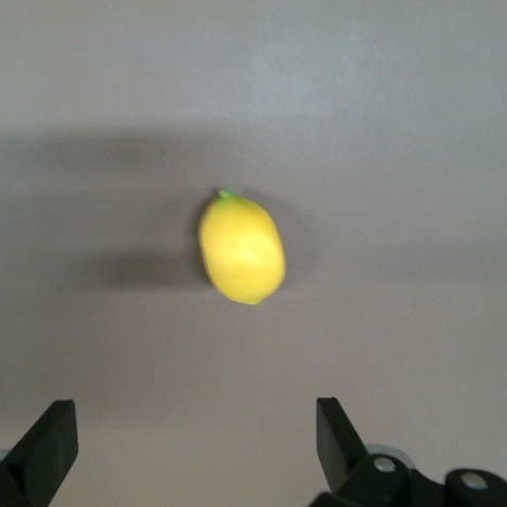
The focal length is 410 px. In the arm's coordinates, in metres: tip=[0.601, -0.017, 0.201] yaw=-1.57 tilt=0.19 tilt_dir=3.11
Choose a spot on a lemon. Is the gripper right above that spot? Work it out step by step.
Lemon: at (242, 247)
Where the gripper would land: (208, 272)
Error right in the image ≈ 0.025 m
Error up in the image ≈ 0.022 m
Image right, in the arm's axes = (cos(yaw), sin(yaw)) = (cos(-1.57), sin(-1.57)) = (0.001, -1.000)
Image up, in the arm's axes = (-sin(yaw), cos(yaw)) = (1.000, 0.001)
Move = error right × image right + error up × image up = 0.025 × (0.001, -1.000) + 0.022 × (1.000, 0.001) = (0.022, -0.025) m
Target = tip + move = (0.601, -0.017) + (0.022, -0.025) = (0.623, -0.042) m
Length of the move = √(0.022² + (-0.025)²) = 0.033 m
Lined up (within 0.02 m)? 0.033 ≥ 0.02, so no
